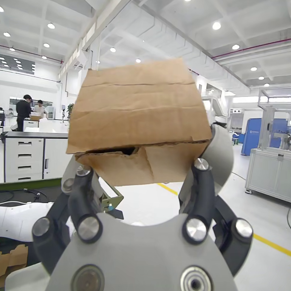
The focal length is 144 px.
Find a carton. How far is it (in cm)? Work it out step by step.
Position in the image: (139, 107)
Endpoints: (68, 134), (207, 116)
Size in the image = sqrt((207 - 68)**2 + (134 - 116)**2) = 140 px
Real size ~ 8.1 cm
Distance from the camera = focal length * real size / size in the image = 144 * 8.1 / 140 = 8.3 cm
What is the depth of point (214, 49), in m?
5.042
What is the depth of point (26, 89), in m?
5.842
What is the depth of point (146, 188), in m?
2.668
